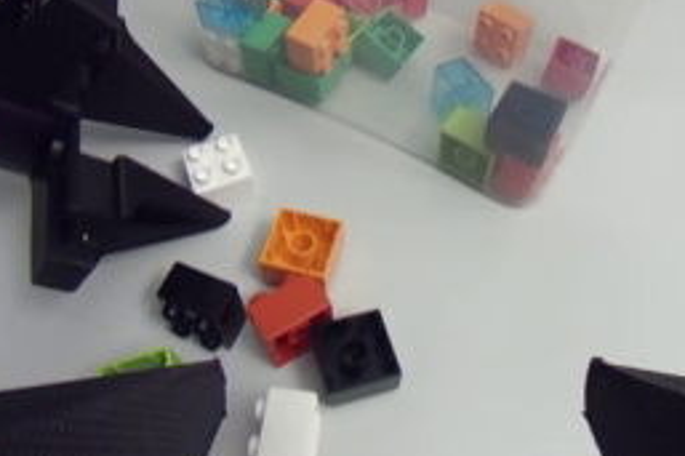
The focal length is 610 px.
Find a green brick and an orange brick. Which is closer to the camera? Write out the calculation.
Green brick: pixel (465, 158), depth ≈ 31.1 cm
Orange brick: pixel (305, 238), depth ≈ 28.0 cm
Compare the depths: 28.0 < 31.1
Closer: orange brick
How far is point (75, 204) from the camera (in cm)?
22.2
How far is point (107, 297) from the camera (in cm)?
27.3
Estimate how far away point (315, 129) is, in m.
0.344
